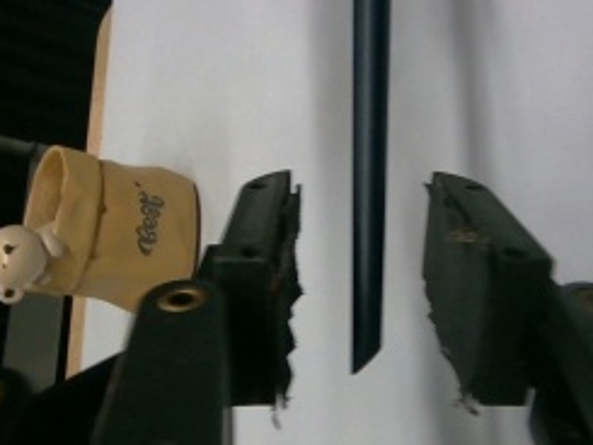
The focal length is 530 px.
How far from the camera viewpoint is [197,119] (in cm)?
33.1

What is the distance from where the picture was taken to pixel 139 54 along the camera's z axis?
0.433 metres

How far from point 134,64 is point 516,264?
424mm

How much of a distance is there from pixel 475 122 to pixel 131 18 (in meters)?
0.386

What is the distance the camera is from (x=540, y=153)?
0.505 ft

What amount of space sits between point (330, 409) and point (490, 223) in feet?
0.468

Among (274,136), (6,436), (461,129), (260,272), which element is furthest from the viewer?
(274,136)

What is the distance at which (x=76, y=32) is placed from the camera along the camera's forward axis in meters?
2.429

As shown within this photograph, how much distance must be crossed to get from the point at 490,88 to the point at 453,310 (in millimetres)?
108

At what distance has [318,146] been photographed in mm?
234

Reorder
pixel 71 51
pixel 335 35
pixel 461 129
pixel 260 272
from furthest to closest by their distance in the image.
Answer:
1. pixel 71 51
2. pixel 335 35
3. pixel 461 129
4. pixel 260 272

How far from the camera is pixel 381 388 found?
0.187m

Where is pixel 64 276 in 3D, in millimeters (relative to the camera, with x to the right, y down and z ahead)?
(-113, 26, 261)

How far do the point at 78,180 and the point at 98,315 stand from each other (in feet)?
0.569

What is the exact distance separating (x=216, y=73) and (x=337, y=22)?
106 millimetres

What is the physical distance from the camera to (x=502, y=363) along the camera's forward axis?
79 mm

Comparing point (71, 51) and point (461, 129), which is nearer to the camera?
point (461, 129)

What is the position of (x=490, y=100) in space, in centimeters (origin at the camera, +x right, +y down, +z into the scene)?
(6.4, -4.0, 17.0)

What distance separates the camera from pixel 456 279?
87 mm

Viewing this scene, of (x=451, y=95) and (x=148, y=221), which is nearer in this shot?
(x=451, y=95)

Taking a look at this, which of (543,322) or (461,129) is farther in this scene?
(461,129)

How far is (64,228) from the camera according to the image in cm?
25.5

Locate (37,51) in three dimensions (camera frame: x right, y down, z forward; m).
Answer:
(-1.130, -0.747, 2.286)
